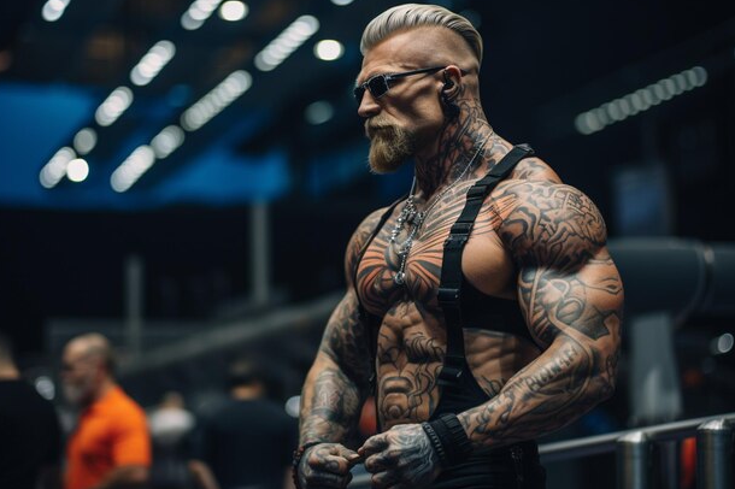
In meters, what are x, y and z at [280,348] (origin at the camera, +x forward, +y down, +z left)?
(11.18, 1.06, 0.89)

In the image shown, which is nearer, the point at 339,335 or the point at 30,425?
the point at 339,335

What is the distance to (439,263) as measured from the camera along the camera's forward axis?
2.60 metres

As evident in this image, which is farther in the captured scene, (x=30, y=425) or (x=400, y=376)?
(x=30, y=425)

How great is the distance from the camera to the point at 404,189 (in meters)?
16.3

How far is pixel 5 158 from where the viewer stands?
16.0 m

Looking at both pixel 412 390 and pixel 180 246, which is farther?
pixel 180 246

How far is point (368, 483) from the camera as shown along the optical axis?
12.9ft

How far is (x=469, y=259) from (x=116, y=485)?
3.44 m

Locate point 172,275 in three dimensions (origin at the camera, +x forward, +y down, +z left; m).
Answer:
(20.33, 0.57, 3.59)

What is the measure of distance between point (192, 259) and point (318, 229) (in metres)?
2.48

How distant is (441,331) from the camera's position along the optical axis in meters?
2.61

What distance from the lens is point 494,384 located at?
2535mm

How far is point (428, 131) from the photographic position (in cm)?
278

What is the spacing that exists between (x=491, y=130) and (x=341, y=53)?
40.4 feet

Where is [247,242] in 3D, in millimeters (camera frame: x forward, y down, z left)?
(20268, -33, 2205)

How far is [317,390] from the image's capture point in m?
2.97

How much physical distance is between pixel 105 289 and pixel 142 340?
15.2 feet

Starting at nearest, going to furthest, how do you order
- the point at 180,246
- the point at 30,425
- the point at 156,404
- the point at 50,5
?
the point at 30,425 → the point at 50,5 → the point at 156,404 → the point at 180,246

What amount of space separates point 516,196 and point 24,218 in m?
17.1

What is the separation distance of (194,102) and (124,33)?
2.59 m

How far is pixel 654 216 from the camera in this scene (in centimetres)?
713

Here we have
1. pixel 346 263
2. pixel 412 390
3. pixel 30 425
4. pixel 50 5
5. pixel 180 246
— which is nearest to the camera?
pixel 412 390
